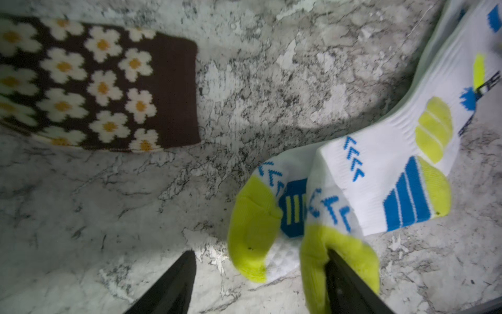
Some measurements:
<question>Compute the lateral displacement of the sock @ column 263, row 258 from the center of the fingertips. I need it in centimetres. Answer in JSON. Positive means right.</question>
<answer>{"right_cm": 0.5}</answer>
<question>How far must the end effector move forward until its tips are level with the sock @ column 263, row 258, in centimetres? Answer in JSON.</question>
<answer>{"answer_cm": 1.5}</answer>
